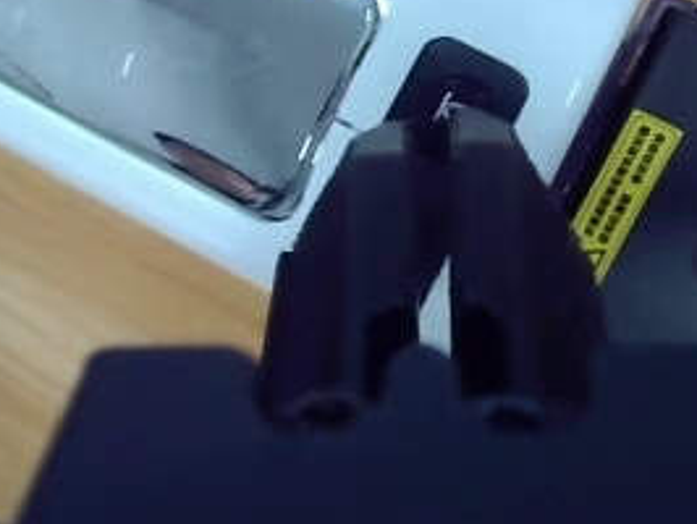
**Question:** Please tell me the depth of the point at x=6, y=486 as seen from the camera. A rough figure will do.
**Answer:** Approximately 46 centimetres

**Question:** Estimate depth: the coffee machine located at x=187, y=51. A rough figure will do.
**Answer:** Approximately 14 centimetres

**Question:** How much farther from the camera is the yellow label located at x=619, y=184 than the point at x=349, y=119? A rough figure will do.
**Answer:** Approximately 4 centimetres

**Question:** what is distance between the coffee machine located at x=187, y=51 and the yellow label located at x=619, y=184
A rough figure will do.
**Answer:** Approximately 10 centimetres

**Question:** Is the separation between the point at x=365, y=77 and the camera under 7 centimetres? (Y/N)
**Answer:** N

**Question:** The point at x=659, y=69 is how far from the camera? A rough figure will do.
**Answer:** Approximately 17 centimetres

